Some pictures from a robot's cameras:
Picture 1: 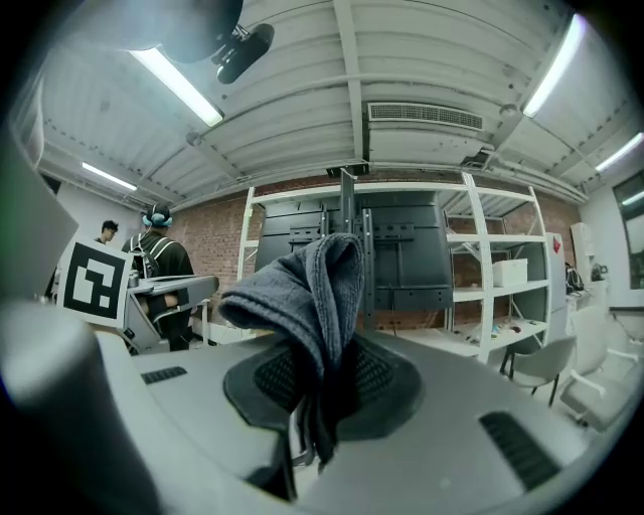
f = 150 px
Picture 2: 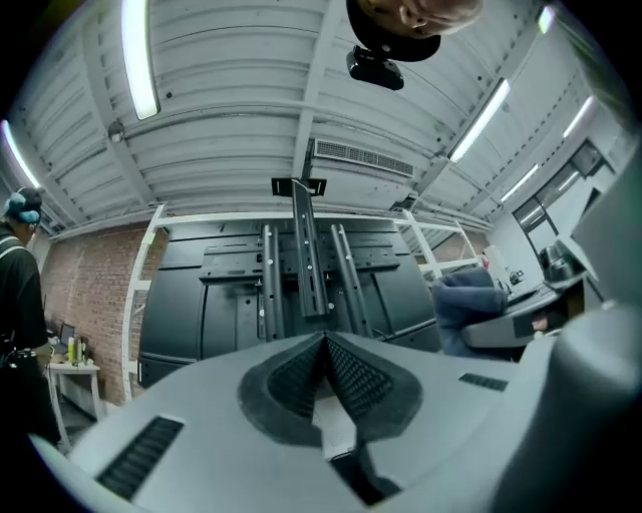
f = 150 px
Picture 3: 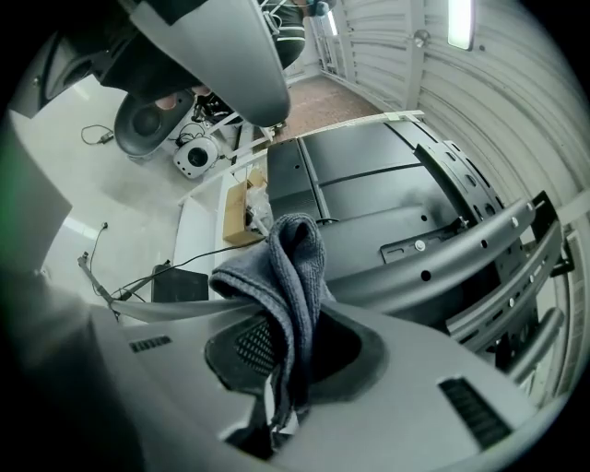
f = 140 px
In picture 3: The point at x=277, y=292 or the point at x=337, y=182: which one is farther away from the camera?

The point at x=337, y=182

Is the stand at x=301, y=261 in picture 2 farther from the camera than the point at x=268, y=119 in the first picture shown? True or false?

False

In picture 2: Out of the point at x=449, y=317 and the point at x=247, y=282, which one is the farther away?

The point at x=247, y=282

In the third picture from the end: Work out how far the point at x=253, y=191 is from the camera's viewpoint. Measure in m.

About 1.36 metres

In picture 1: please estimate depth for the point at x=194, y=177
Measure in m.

About 2.25 metres

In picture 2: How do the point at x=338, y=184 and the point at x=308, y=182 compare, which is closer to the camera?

The point at x=308, y=182

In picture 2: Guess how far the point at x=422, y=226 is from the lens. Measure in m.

About 1.24 metres

